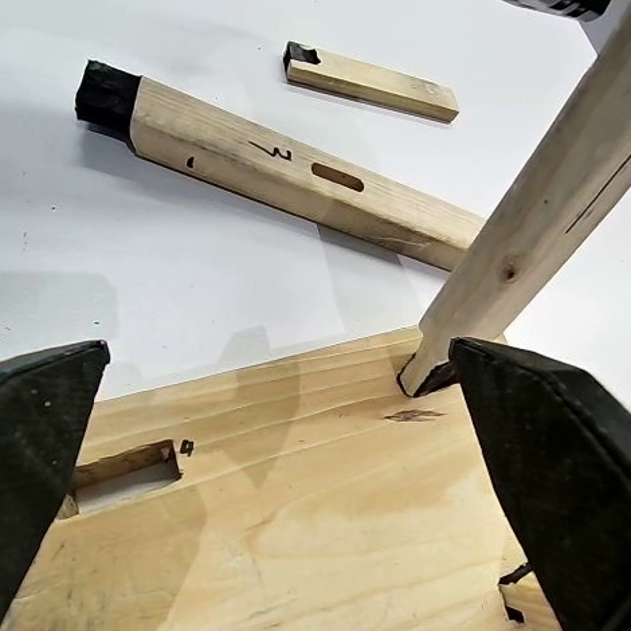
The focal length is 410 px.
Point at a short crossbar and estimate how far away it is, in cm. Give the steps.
Pixel: (369, 81)
Endpoints: (366, 102), (375, 65)
Size in the image = √((375 − 366)² + (102 − 65)²) = 38 px
Actual size ≈ 2.9 cm
Distance = focal length × actual size ÷ size in the image = 410 × 2.9 ÷ 38 = 31.3 cm
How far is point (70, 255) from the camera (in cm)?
18.3
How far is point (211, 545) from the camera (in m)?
0.135
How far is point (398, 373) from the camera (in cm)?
18.3
